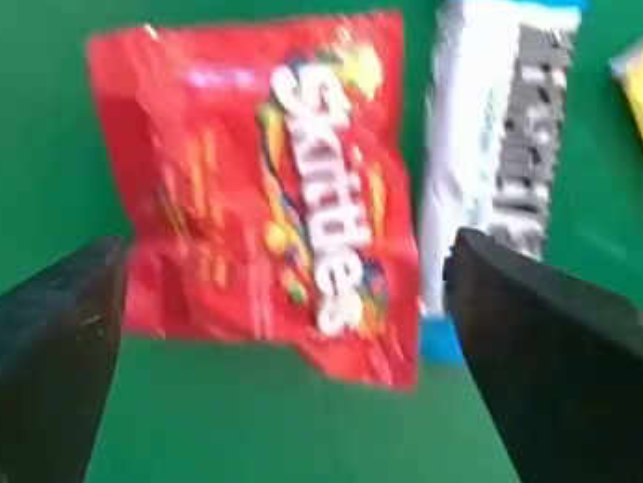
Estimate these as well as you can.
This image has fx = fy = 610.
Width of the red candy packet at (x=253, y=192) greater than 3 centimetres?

Yes

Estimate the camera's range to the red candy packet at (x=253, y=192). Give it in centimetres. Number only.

12.8

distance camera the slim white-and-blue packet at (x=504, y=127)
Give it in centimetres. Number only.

13.2

